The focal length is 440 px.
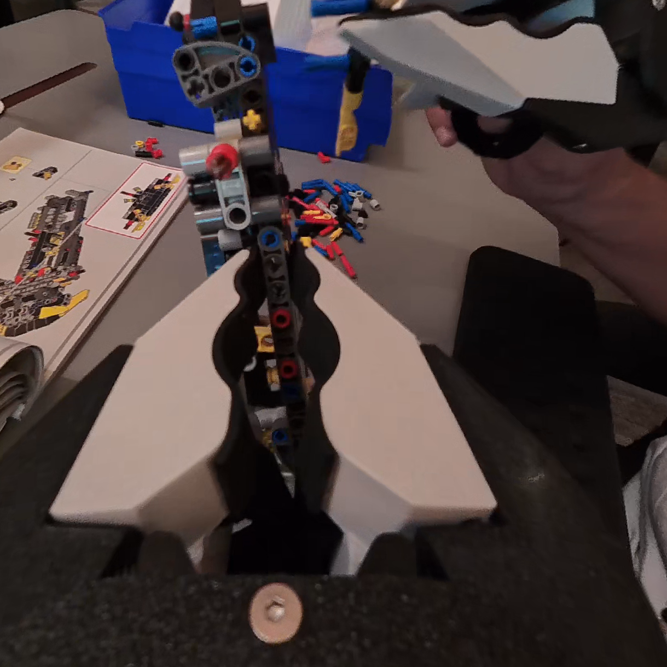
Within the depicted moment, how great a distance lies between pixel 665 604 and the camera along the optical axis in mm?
267

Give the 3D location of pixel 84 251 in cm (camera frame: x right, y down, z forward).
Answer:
(-19.4, -6.4, 31.4)

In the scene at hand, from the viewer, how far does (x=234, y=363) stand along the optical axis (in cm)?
9.8

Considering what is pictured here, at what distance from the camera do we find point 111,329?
11.04 inches

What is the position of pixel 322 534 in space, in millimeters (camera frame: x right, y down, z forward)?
(-8, 95, 220)

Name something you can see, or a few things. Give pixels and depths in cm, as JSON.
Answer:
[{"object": "grey table", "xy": [30, 54], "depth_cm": 50.1}]

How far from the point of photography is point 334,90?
1.349 ft

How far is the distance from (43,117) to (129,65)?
0.11 meters

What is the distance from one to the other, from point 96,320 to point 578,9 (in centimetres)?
29.9

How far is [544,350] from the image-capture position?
32.8 centimetres

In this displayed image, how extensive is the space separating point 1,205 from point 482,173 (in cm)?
48.9

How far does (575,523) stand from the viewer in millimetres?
69

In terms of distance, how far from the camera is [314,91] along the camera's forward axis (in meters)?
0.41

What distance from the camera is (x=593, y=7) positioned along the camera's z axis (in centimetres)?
17.0
